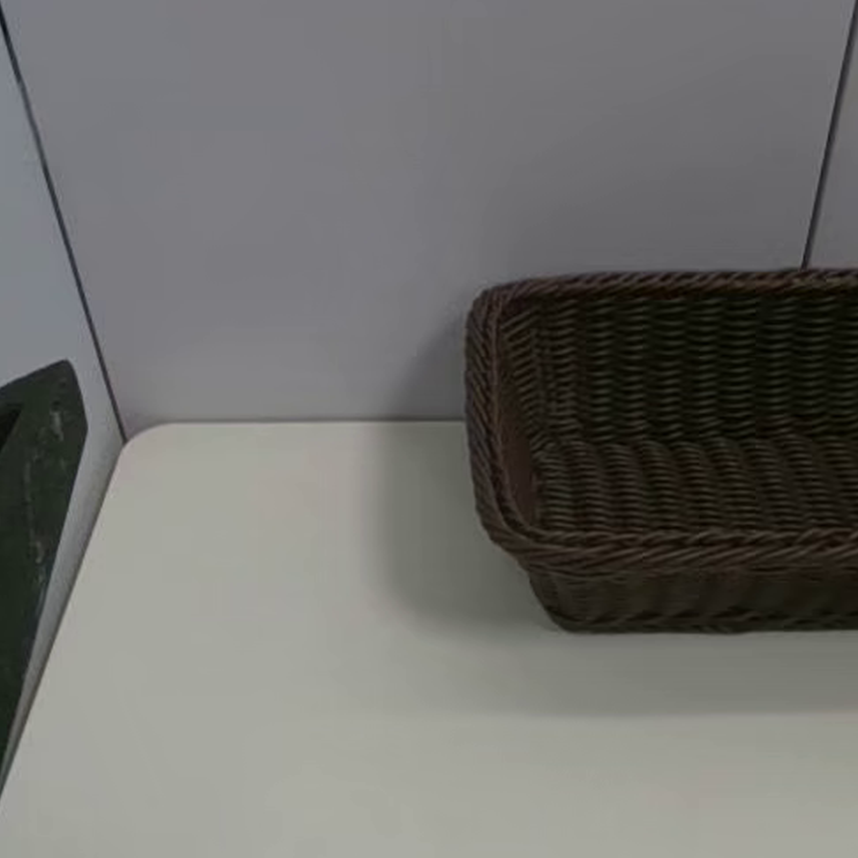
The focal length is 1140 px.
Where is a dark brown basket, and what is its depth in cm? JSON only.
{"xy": [694, 403], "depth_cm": 65.1}
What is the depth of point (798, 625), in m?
0.561
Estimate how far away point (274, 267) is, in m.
0.635
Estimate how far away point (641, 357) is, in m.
0.637
